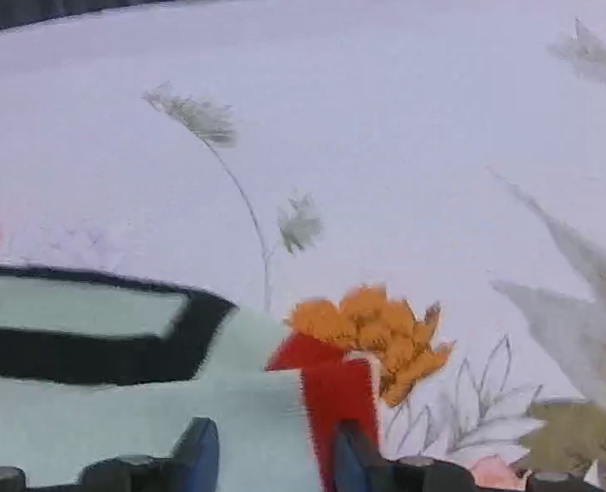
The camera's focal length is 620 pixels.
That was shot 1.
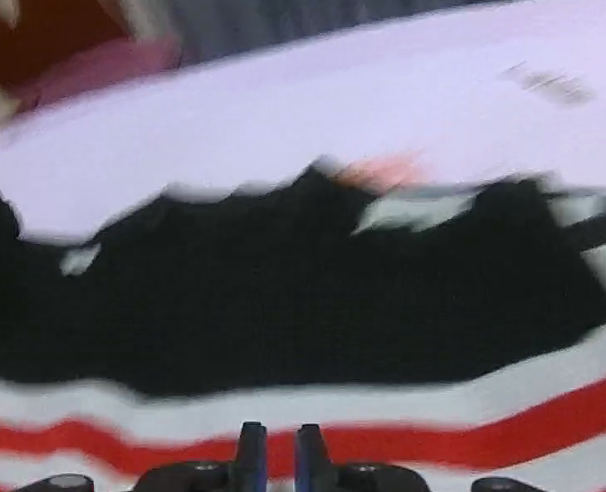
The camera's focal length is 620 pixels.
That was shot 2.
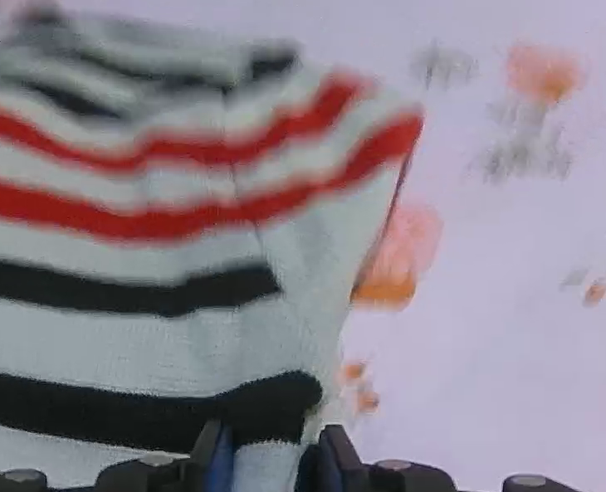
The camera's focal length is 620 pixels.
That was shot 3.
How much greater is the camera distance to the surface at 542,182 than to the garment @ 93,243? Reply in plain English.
4.8 centimeters more distance.
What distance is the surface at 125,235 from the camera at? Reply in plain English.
Somewhere near 19.2 centimeters.
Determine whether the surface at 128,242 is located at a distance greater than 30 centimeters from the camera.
Nope.
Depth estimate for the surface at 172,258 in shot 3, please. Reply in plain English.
Around 18.6 centimeters.
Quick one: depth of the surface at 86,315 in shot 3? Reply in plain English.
17.0 centimeters, roughly.
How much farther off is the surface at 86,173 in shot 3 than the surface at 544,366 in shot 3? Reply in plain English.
About 4.4 centimeters.
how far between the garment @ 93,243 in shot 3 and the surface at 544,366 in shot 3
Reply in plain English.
Close to 14.7 centimeters.
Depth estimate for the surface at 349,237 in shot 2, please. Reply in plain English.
It's roughly 29.1 centimeters from the lens.
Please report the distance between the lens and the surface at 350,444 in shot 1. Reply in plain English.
Its depth is about 11.9 centimeters.
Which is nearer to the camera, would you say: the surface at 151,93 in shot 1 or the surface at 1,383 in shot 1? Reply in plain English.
The surface at 1,383 in shot 1, I think.
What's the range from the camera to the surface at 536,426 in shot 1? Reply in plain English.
Somewhere near 16.9 centimeters.
